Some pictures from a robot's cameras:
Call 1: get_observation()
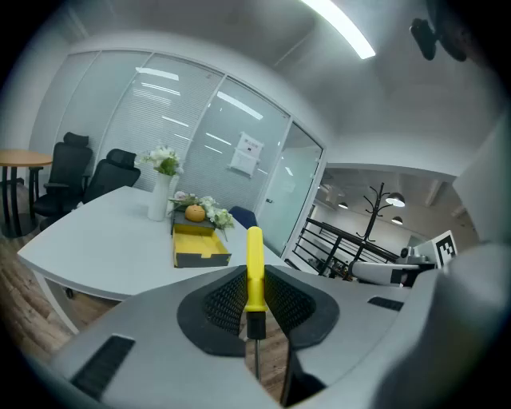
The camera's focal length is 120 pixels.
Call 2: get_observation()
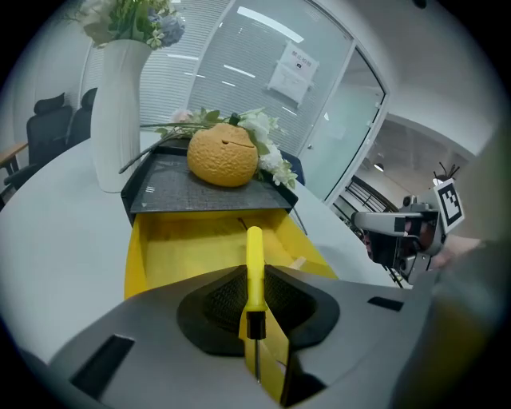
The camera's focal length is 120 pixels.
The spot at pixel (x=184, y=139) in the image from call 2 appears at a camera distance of 0.7ft.
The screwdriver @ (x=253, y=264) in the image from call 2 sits 0.4ft from the camera.
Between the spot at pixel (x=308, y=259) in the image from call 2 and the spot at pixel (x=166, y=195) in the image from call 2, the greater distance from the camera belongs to the spot at pixel (x=308, y=259) in the image from call 2.
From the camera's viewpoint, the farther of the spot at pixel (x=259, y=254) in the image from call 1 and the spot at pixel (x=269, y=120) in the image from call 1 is the spot at pixel (x=269, y=120) in the image from call 1.
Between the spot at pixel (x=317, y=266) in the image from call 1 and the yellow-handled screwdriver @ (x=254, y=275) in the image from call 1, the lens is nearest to the yellow-handled screwdriver @ (x=254, y=275) in the image from call 1.
